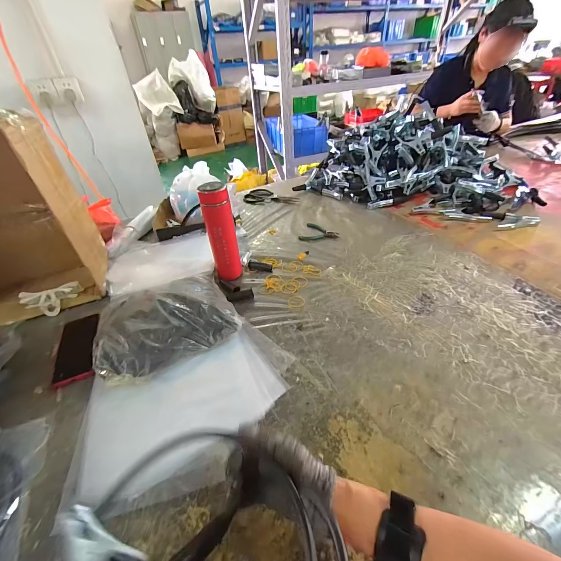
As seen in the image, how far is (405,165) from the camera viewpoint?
3.275 ft

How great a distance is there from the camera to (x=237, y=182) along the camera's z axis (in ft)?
7.756

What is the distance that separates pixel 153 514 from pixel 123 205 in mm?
1418

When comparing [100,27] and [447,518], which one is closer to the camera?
[447,518]

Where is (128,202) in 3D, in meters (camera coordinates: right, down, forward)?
(-0.778, -0.398, 1.452)

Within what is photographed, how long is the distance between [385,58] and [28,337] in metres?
2.815

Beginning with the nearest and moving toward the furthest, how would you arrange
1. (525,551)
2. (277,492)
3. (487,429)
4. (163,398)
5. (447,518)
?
(525,551), (447,518), (277,492), (487,429), (163,398)

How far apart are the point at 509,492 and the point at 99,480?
0.532 metres

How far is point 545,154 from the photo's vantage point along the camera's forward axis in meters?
1.255

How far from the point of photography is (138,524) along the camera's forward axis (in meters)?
0.347

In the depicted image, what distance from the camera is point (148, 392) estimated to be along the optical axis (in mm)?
477

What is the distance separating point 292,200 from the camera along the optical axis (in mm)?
1063

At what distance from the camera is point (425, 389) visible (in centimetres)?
46.2

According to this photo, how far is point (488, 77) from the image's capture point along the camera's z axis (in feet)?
4.632

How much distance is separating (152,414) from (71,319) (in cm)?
34.0

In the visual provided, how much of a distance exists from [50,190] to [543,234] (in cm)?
122.4

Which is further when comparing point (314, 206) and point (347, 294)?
point (314, 206)

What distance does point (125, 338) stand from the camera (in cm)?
50.7

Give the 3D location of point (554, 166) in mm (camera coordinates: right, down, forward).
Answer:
(1180, -491, 1223)

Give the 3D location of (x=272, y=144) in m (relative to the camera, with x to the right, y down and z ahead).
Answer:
(-0.071, -1.153, 2.410)

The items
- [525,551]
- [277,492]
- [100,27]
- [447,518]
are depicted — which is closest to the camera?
[525,551]

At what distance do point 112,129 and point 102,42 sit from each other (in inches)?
12.96

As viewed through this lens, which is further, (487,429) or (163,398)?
(163,398)
